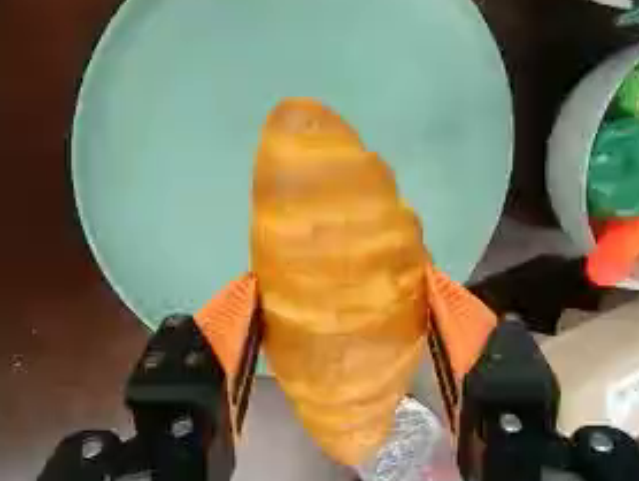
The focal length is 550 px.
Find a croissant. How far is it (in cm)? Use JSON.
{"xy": [339, 258], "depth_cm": 17.1}
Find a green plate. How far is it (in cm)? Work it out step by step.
Location: (283, 5)
Endpoints: (72, 143), (503, 76)
Size in the image = √((503 - 72)² + (143 - 76)²) = 436 px
True size ≈ 24.2 cm
Depth = focal length × true size / size in the image = 550 × 24.2 / 436 = 30.5 cm
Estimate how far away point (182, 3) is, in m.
0.266
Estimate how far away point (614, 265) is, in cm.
30.5
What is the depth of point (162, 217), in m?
0.291
